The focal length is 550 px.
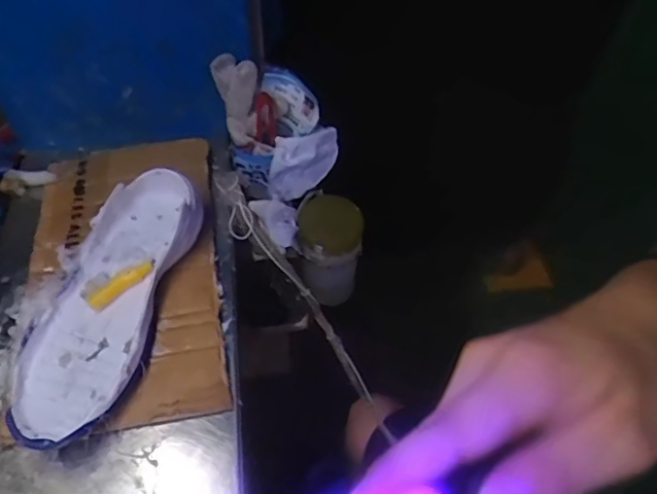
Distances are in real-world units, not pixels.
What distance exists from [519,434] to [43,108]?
0.610 metres

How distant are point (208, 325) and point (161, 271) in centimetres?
6.9

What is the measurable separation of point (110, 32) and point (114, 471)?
426 mm

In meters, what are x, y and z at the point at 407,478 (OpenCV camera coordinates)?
(0.024, 0.069, 0.166)

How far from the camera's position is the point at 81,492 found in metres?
0.410

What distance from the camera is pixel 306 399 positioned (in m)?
1.113

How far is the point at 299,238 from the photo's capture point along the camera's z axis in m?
0.637

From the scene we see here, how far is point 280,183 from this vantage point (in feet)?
2.127

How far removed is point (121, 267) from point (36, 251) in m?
0.108

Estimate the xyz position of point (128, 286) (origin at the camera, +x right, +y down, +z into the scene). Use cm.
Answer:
(-17.6, 3.5, 48.7)

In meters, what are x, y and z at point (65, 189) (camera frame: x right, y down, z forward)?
(-0.288, -0.063, 0.606)

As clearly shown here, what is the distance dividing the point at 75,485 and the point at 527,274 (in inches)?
49.93

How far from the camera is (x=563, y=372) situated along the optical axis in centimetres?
18.5

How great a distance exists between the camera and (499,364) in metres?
0.189

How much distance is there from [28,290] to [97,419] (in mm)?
172

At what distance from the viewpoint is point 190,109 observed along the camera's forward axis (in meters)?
0.636

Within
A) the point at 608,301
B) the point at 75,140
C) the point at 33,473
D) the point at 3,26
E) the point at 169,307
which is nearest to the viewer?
the point at 608,301

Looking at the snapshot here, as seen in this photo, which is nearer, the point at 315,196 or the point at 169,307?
the point at 169,307

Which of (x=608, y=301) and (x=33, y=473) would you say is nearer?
(x=608, y=301)

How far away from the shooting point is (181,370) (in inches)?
18.23

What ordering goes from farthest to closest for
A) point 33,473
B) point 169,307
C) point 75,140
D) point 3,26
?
point 75,140
point 3,26
point 169,307
point 33,473

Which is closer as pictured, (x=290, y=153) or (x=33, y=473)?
(x=33, y=473)

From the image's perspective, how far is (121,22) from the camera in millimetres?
568
